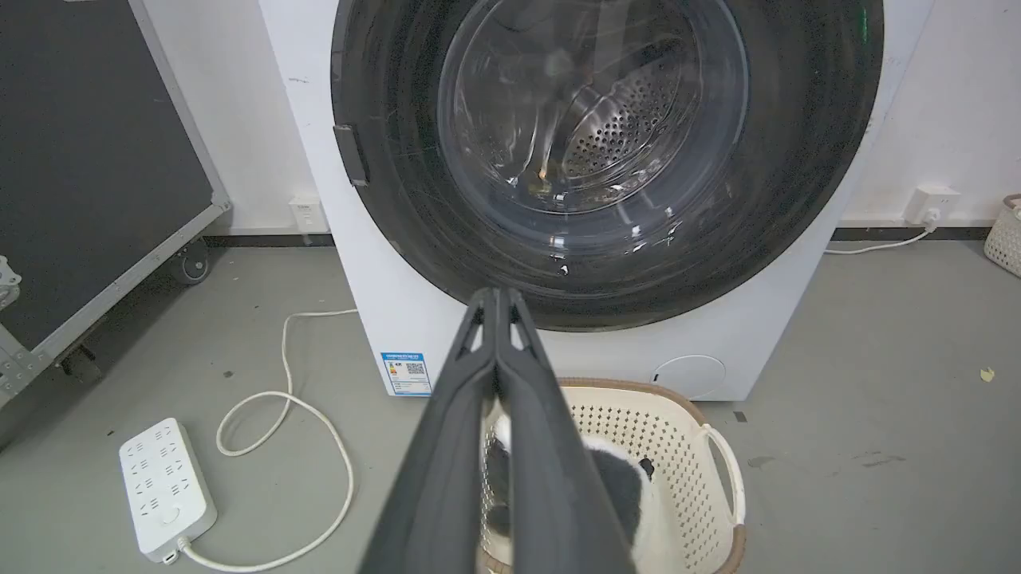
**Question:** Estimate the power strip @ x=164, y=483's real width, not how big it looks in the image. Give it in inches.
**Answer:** 4.3in

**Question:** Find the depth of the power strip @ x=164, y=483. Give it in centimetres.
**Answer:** 57.4cm

